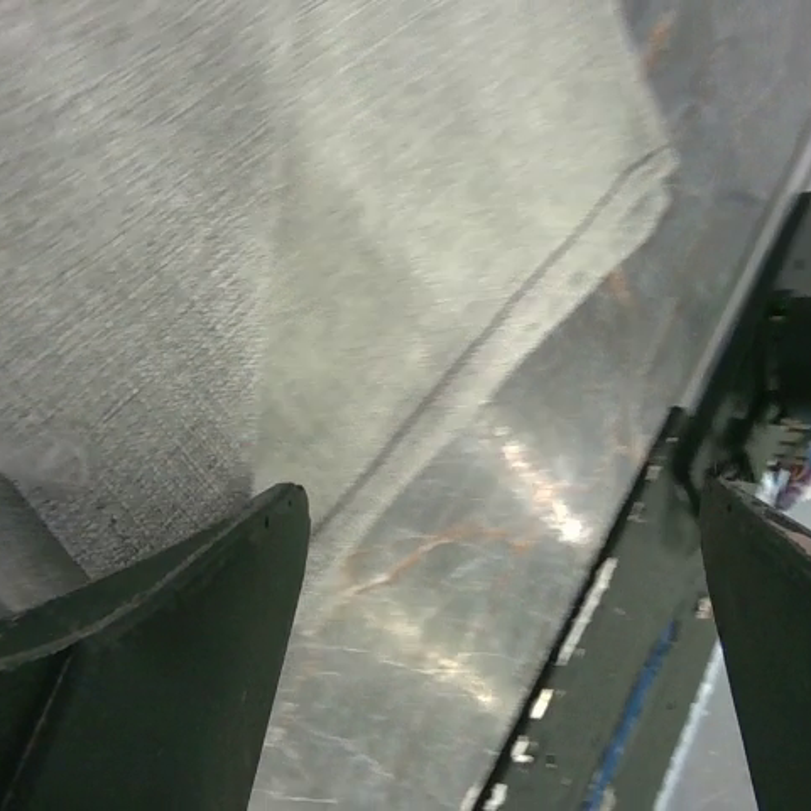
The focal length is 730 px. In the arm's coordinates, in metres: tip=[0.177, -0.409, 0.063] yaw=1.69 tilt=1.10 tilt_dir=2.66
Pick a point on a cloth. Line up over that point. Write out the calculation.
Cloth: at (196, 235)
Going straight down, the gripper lands at: (346, 474)
Error right in the image ≈ -0.038 m
Error up in the image ≈ 0.055 m
Image right, in the arm's axes = (cos(yaw), sin(yaw)) = (cos(1.69), sin(1.69)) = (-0.119, 0.993)
Image up, in the arm's axes = (-sin(yaw), cos(yaw)) = (-0.993, -0.119)
Move = error right × image right + error up × image up = -0.038 × (-0.119, 0.993) + 0.055 × (-0.993, -0.119) = (-0.050, -0.044) m
Goal = tip + move = (0.177, -0.409) + (-0.050, -0.044) = (0.127, -0.453) m
Distance to move = √((-0.050)² + (-0.044)²) = 0.067 m
Lined up before moving (within 0.02 m)? 0.067 ≥ 0.02, so no
